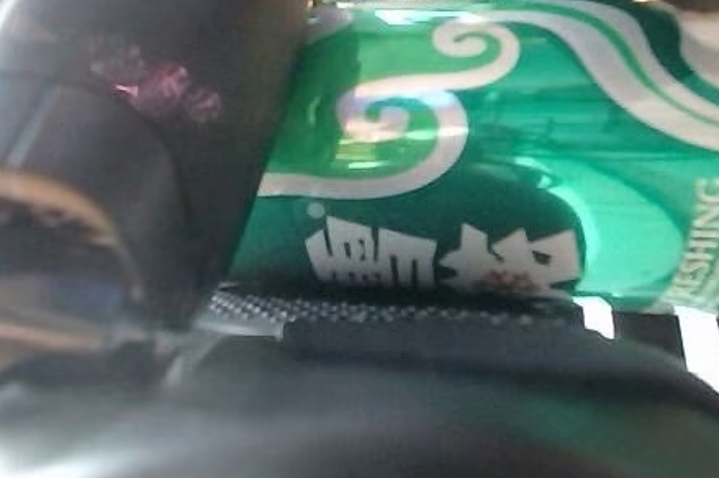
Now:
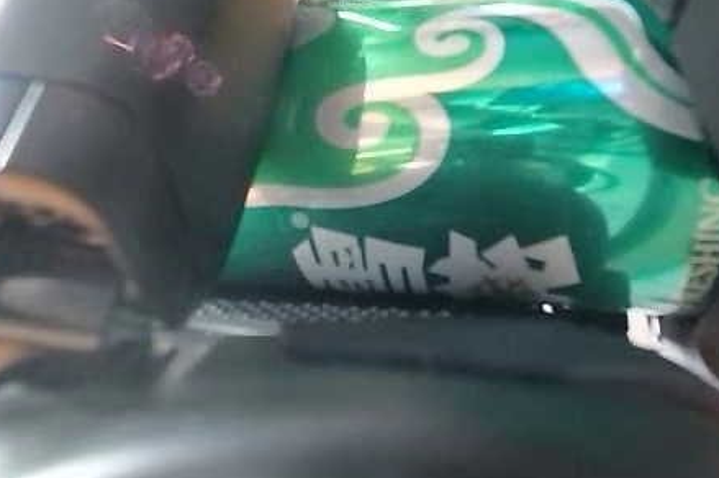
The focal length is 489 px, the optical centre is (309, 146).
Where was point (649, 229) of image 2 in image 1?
moved
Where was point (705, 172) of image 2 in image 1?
moved
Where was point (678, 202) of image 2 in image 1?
moved
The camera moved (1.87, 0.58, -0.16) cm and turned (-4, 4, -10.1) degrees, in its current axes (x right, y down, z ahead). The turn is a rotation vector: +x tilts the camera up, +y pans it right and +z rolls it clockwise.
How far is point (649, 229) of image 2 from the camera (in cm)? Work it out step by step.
In image 1: it moved, so can't triangulate
Depth by eye ≈ 6.4 cm
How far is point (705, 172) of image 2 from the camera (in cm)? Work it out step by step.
In image 1: it moved, so can't triangulate
Depth by eye ≈ 6.2 cm
